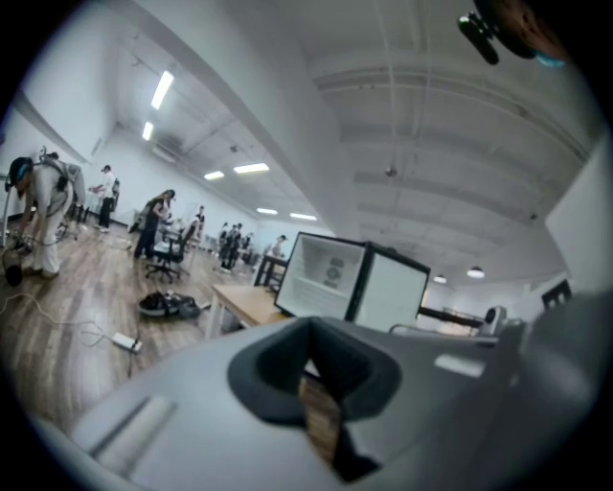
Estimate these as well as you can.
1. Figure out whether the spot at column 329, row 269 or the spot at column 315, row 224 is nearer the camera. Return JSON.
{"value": "spot at column 329, row 269"}
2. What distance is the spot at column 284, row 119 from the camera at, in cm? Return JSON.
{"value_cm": 127}
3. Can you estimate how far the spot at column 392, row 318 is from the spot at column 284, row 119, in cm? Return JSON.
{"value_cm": 194}
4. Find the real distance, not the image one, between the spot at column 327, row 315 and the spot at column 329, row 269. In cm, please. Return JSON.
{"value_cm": 27}
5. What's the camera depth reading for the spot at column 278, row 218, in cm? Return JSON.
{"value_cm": 552}
